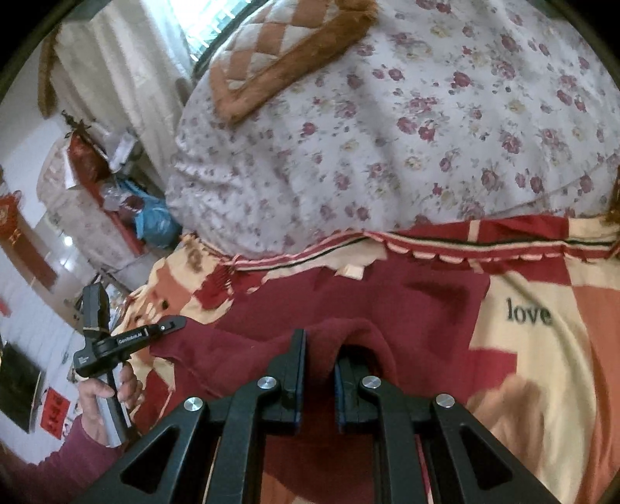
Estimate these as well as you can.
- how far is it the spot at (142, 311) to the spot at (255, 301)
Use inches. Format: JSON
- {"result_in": 18}
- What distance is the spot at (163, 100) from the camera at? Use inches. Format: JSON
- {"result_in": 22}
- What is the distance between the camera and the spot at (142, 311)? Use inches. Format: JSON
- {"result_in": 23}
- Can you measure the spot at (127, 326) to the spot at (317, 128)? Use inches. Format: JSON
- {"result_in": 29}
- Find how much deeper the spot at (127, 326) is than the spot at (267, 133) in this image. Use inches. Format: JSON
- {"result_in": 6}
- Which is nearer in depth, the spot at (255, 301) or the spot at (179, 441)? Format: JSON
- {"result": "spot at (179, 441)"}
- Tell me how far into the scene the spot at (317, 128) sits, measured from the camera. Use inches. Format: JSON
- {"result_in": 13}
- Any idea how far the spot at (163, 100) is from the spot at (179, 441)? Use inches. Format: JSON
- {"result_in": 39}
